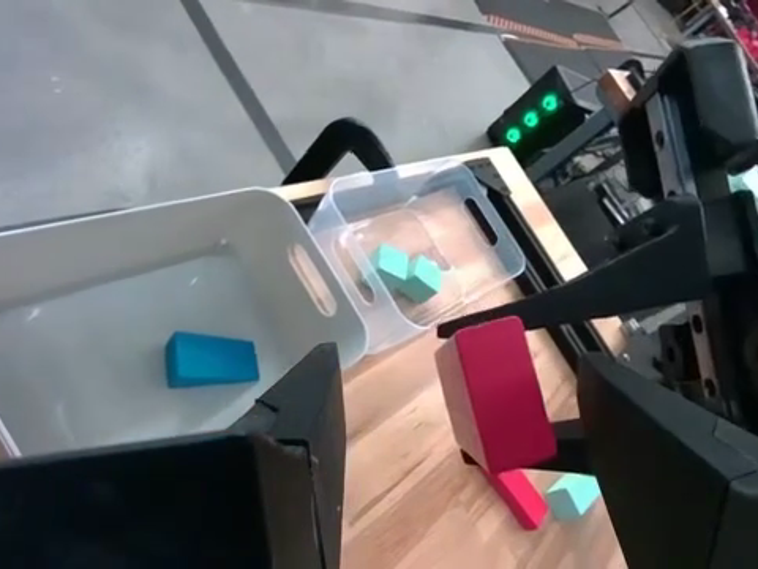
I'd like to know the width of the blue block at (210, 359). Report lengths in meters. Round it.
About 0.03 meters, judging by the image.
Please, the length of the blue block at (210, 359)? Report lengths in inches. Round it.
It's about 2 inches long.
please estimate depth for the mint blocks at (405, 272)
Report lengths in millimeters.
I'd say 479 millimeters.
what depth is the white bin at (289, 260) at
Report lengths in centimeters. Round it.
Around 37 centimeters.
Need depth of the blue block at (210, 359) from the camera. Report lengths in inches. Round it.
Close to 13 inches.
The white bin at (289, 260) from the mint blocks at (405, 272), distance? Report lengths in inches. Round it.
Somewhere around 5 inches.
